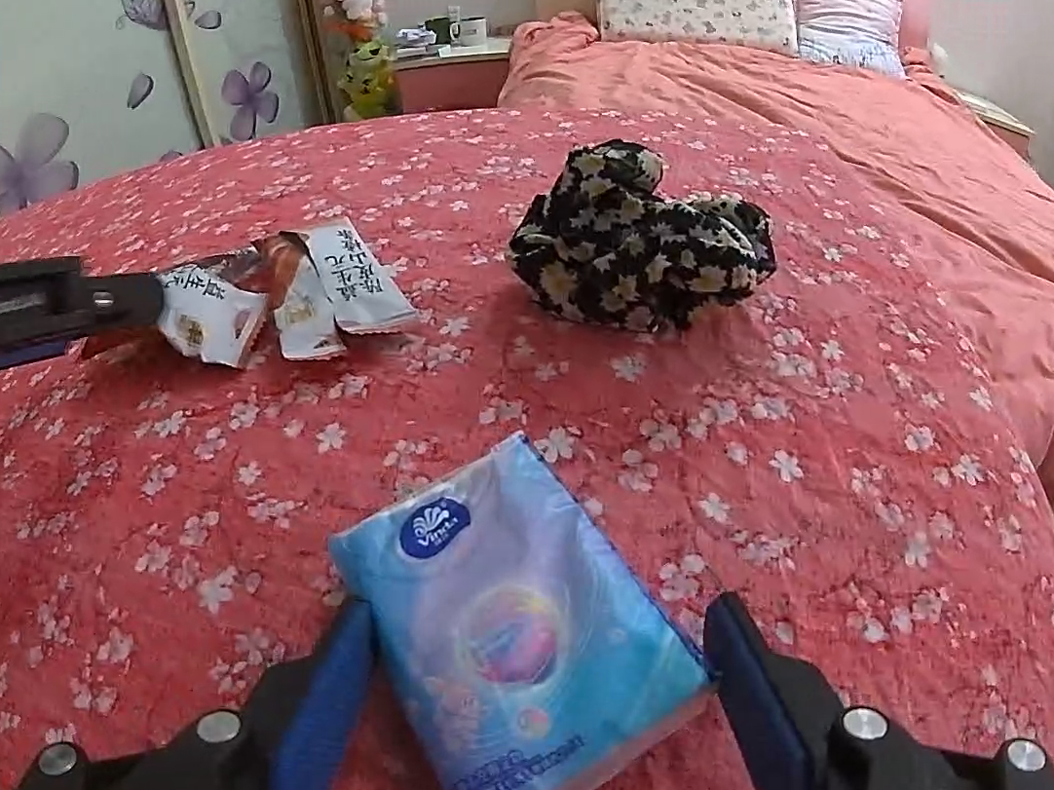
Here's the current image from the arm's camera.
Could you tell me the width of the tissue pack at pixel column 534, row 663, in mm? roughly 51 millimetres
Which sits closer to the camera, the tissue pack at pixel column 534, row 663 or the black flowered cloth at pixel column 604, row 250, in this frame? the tissue pack
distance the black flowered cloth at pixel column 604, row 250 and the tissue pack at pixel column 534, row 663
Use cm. roughly 11.6 centimetres
